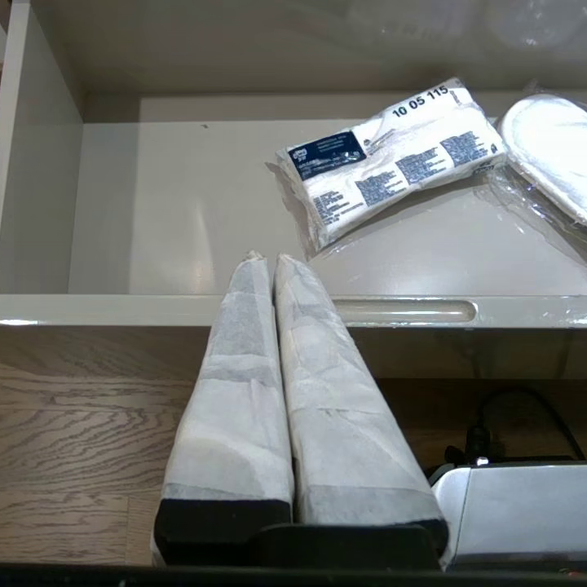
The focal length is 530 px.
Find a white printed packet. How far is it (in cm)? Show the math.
Position in the image: (430, 143)
Opposite edges: (300, 200), (484, 112)
Span in the image = sqrt((484 - 300)**2 + (200 - 112)**2) = 204 px
Actual span ~ 19.5 cm
Depth = focal length * actual span / span in the image = 530 * 19.5 / 204 = 50.7 cm
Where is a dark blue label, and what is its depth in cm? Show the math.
Position in the image: (322, 156)
Opposite edges: (295, 165), (358, 143)
Span in the image = sqrt((358 - 295)**2 + (165 - 143)**2) = 67 px
Actual span ~ 6.8 cm
Depth = focal length * actual span / span in the image = 530 * 6.8 / 67 = 53.8 cm
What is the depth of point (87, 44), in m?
0.51
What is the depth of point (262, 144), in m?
0.57
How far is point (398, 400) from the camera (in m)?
0.87
